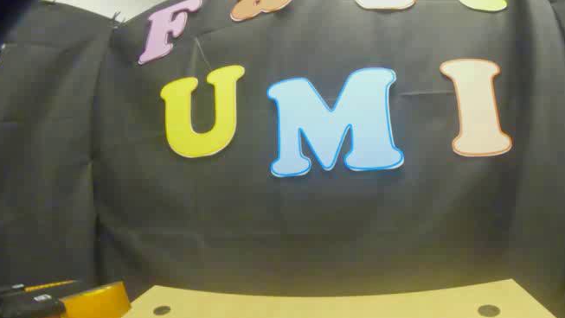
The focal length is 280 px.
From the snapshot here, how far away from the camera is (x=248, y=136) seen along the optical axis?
79.3 centimetres

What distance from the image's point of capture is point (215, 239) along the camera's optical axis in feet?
2.697

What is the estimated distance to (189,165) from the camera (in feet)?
2.810

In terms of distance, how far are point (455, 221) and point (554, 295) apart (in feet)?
1.613

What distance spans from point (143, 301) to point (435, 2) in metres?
1.377

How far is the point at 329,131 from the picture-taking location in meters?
0.719

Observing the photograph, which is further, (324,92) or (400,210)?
(324,92)

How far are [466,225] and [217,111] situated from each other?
809mm

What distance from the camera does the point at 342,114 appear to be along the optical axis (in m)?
0.710

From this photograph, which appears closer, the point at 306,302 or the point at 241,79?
the point at 306,302

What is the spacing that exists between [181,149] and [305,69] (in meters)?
0.469

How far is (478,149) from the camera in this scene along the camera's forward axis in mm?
589

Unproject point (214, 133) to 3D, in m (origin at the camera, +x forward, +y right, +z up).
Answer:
(0.830, -0.211, 0.092)

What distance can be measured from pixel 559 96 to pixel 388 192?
62.7cm

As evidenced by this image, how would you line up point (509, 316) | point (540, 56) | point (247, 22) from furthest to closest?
point (247, 22)
point (540, 56)
point (509, 316)

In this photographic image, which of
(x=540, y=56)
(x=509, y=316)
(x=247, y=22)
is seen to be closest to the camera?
(x=509, y=316)

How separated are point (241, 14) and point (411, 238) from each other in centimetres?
97.6

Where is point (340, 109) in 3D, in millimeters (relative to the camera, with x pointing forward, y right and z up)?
(712, 145, 151)

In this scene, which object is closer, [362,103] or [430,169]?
[430,169]

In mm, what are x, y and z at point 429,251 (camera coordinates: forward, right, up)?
(619, 383, -277)

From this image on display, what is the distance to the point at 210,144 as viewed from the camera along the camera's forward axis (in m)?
0.832

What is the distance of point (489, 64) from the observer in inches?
23.06

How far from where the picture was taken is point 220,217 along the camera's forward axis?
0.816 meters
